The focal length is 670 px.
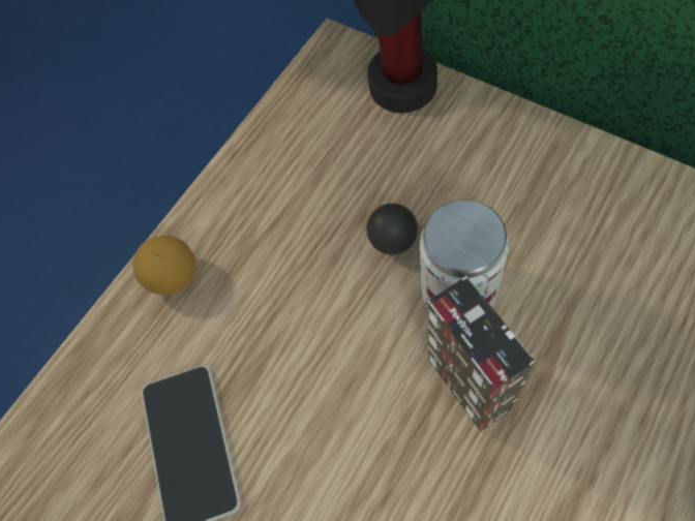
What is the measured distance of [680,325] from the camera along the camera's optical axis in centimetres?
67.6

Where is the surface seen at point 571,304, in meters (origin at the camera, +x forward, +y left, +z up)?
(0.699, -0.238, -0.047)

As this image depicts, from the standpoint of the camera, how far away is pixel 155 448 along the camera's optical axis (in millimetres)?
678

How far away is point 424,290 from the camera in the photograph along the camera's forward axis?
68.5cm

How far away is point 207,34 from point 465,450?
4.692ft

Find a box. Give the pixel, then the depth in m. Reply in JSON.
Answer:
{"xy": [476, 353], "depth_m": 0.517}

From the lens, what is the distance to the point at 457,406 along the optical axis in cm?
66.8

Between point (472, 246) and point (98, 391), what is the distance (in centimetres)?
42.3

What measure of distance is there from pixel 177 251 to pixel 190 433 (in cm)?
19.0

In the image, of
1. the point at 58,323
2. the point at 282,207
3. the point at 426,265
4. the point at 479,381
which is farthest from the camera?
the point at 58,323

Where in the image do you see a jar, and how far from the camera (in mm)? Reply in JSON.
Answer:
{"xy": [463, 249], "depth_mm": 598}

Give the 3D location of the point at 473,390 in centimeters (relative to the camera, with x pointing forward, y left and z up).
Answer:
(57.6, -10.9, -11.3)

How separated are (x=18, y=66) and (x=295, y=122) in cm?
126.9

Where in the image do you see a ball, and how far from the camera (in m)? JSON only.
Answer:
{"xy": [392, 228], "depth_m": 0.702}

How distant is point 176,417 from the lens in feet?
2.261

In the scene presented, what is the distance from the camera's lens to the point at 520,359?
51.1 centimetres

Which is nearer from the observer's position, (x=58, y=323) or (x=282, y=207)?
(x=282, y=207)

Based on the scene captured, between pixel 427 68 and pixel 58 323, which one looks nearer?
pixel 427 68

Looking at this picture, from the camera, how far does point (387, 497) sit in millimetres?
639

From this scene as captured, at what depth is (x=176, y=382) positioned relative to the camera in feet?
2.312

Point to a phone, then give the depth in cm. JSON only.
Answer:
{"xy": [190, 448], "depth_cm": 67.4}
